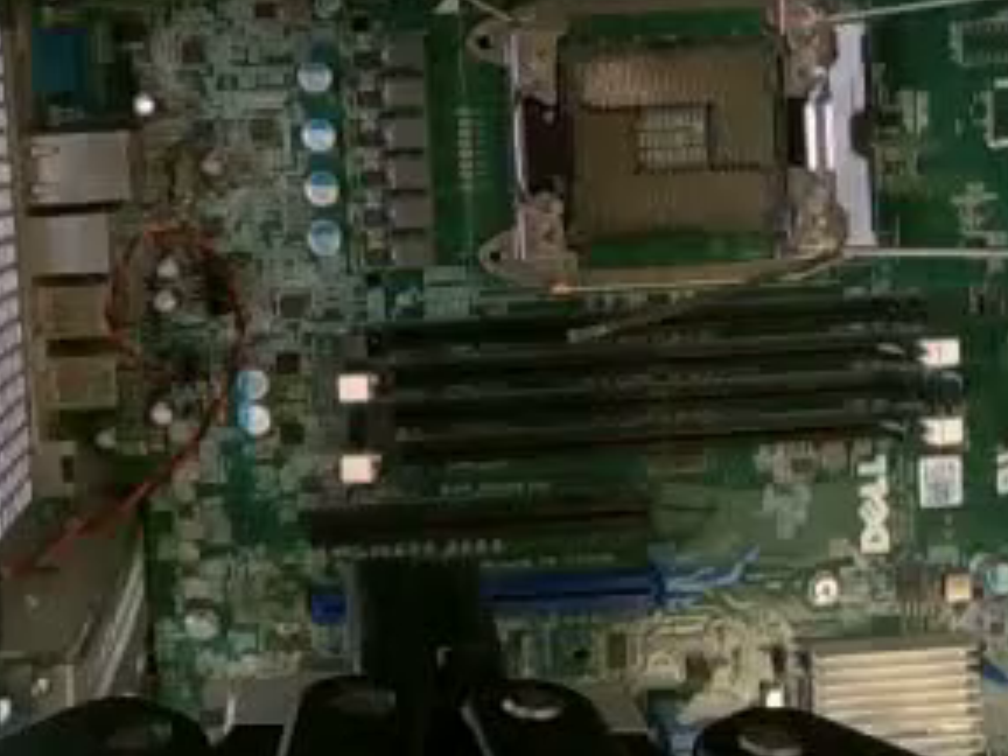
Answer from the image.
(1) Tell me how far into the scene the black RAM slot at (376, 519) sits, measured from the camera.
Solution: 36.1 centimeters
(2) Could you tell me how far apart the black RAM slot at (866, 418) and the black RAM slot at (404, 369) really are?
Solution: 12.3 centimeters
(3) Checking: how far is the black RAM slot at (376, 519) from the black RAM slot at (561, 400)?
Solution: 5.8 centimeters
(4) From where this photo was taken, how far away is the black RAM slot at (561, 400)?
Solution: 36.1 centimeters
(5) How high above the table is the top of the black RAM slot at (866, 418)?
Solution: 2.0 centimeters
